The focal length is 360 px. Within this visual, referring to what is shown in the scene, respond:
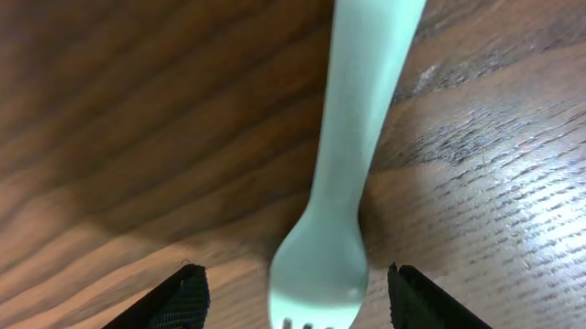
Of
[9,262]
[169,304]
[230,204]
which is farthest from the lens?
[9,262]

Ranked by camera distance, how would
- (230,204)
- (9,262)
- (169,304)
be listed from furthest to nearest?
1. (9,262)
2. (230,204)
3. (169,304)

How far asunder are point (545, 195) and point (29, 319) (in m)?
0.173

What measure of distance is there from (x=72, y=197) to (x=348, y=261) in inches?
3.27

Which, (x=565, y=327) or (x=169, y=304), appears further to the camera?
(x=565, y=327)

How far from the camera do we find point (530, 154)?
84mm

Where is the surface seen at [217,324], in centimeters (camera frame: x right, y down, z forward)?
(-2.5, 5.3, 12.1)

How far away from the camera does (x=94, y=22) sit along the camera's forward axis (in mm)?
85

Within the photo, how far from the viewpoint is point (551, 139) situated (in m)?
0.082

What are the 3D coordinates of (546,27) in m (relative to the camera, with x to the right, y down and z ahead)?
(0.053, -0.029, 0.074)

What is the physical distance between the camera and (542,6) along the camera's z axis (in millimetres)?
72

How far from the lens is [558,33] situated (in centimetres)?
7.4

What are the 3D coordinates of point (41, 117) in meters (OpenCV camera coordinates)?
(-0.069, -0.013, 0.097)

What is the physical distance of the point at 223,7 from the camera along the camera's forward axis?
0.262 ft

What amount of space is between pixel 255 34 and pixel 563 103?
0.234 ft

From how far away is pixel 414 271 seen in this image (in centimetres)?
8.3

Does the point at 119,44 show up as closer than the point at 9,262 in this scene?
Yes

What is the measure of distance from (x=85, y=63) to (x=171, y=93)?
0.023 metres

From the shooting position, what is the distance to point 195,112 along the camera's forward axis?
91 millimetres

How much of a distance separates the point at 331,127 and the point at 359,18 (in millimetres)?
24

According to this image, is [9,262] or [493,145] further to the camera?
[9,262]

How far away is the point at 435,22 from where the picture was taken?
0.250 ft
